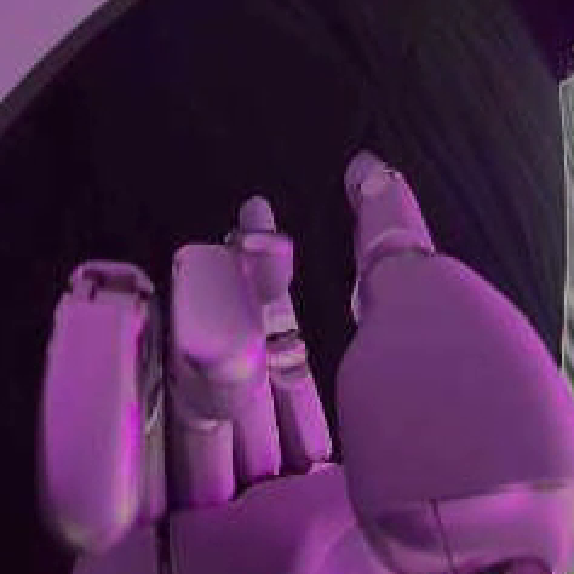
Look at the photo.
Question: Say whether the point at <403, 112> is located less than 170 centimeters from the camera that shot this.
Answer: yes

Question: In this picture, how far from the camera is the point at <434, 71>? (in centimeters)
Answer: 94.1 centimeters

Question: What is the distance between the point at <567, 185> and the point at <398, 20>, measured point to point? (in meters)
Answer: 1.575 meters

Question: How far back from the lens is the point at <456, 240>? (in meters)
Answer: 0.888 meters

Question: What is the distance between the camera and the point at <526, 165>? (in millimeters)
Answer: 1199 millimeters

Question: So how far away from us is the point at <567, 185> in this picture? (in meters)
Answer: 1.511 meters

